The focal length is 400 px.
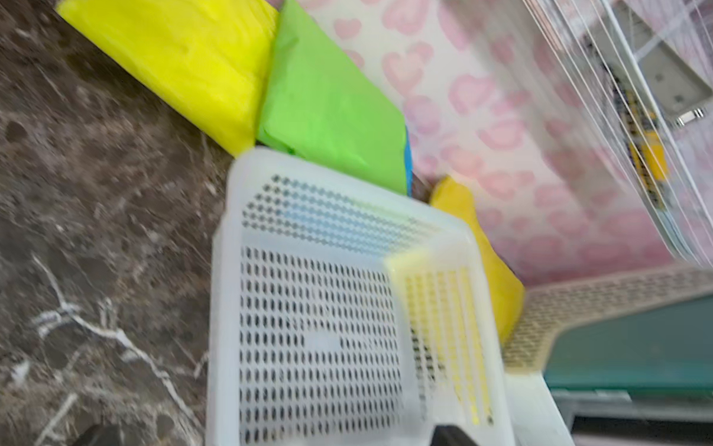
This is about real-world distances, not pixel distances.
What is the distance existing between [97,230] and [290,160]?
0.566ft

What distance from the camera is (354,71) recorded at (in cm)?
54.9

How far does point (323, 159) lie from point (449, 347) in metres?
0.26

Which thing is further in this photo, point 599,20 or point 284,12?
point 284,12

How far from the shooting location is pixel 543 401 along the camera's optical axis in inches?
22.88

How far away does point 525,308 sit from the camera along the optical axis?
731 mm

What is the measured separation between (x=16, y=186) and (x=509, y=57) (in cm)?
55.3

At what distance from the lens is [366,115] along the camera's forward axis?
54.0cm

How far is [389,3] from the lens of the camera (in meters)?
0.51

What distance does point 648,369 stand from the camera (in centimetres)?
51.8

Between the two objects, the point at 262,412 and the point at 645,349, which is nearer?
the point at 262,412

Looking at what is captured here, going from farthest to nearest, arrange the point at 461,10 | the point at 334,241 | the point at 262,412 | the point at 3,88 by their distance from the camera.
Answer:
the point at 461,10 > the point at 334,241 > the point at 262,412 > the point at 3,88

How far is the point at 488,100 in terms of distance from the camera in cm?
59.2

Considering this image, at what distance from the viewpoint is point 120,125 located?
0.34 m

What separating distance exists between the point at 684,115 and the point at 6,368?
0.56 m

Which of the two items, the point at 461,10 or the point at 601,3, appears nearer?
the point at 601,3

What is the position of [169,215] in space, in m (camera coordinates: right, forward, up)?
(-0.179, 0.350, 0.007)

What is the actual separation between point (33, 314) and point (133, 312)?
73 millimetres

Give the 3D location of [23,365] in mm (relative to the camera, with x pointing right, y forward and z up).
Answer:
(-233, 239, -95)

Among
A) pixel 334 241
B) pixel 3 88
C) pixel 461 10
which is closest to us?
pixel 3 88

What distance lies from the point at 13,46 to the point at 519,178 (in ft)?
2.22

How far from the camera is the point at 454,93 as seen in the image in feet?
1.93

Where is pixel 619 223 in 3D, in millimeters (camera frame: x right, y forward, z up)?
(405, 732, -1)
